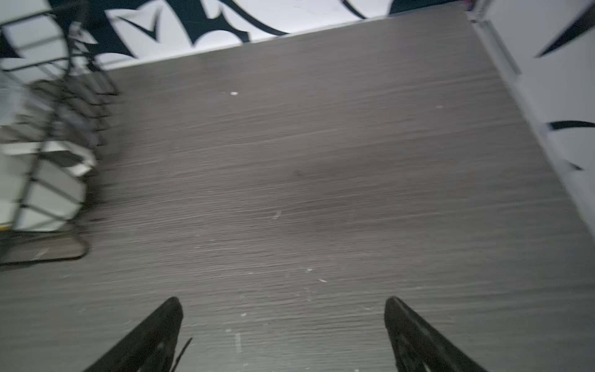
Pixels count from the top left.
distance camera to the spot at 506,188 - 0.24 meters
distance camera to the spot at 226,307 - 0.24 meters
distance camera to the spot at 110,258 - 0.28 meters
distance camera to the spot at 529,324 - 0.19 meters
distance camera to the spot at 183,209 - 0.29 meters
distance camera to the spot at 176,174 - 0.31 meters
